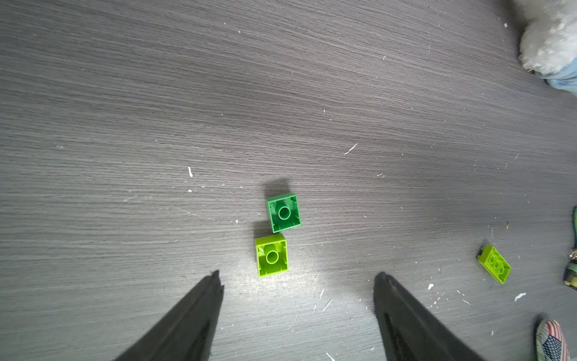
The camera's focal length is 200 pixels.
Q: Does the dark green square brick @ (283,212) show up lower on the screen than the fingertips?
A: no
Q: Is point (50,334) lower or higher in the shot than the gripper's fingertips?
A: lower
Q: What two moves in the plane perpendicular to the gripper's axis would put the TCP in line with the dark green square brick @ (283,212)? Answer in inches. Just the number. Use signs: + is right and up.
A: (-0.4, -1.8)
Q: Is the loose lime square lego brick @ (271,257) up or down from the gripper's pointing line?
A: down
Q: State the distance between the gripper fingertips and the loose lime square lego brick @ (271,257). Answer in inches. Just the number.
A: 4.9
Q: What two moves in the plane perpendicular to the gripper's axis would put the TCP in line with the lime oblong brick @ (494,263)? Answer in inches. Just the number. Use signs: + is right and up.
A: (13.1, -7.4)
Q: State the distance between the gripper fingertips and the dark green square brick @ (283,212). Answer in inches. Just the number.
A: 4.9
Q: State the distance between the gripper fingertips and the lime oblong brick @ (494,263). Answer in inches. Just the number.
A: 16.5
